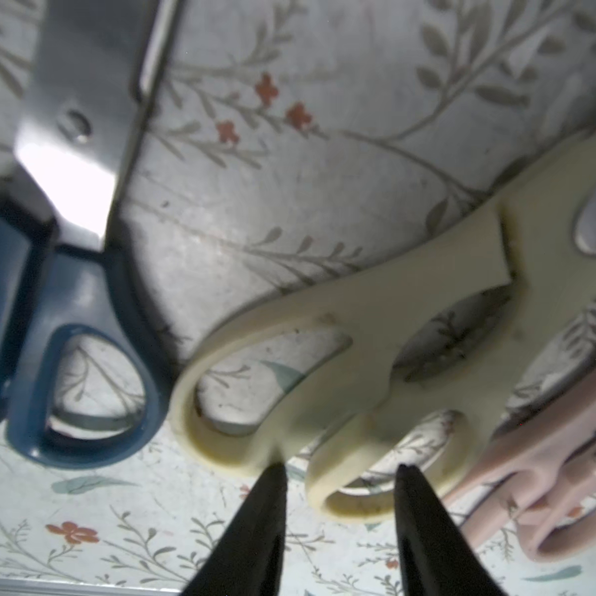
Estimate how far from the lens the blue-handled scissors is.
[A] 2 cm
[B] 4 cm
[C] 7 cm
[C] 7 cm
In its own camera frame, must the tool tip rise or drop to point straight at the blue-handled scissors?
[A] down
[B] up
[B] up
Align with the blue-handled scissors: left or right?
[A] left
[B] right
[A] left
